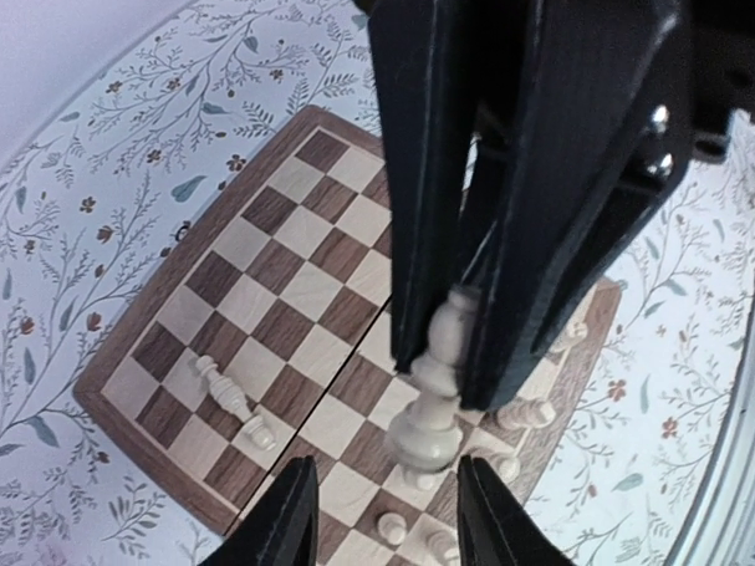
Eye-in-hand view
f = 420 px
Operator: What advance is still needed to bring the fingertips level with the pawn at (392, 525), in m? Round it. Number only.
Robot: 0.06
